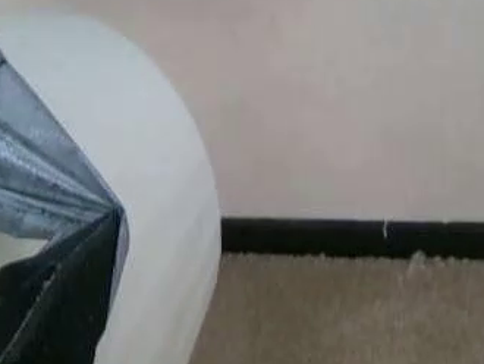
nearer to lens (pixel (440, 297) / pixel (181, 12)) = pixel (181, 12)
depth to pixel (300, 179) (millimetres) = 597
range to pixel (401, 153) (millimetres) = 542
pixel (185, 65) camera depth (millimetres) = 524
Euclidean pixel (440, 297)–pixel (455, 127) (millimetres) = 189
